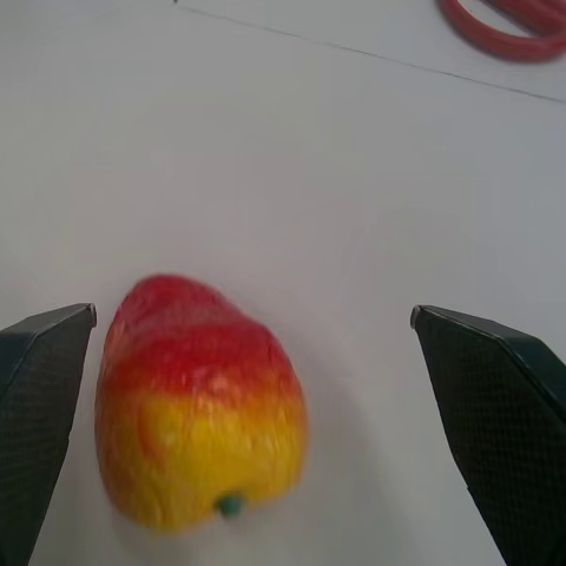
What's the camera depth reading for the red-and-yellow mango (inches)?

3.6 inches

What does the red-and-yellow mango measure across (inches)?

1.9 inches

